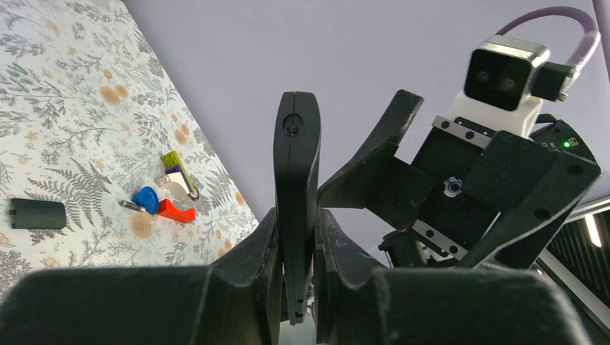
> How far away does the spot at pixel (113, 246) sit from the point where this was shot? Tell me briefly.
Depth: 47 centimeters.
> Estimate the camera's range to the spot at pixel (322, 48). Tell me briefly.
77 centimeters from the camera.
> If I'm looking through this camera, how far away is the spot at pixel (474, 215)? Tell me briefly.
Its depth is about 23 centimeters.
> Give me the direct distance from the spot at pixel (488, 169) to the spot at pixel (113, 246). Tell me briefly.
Straight line: 50 centimeters.
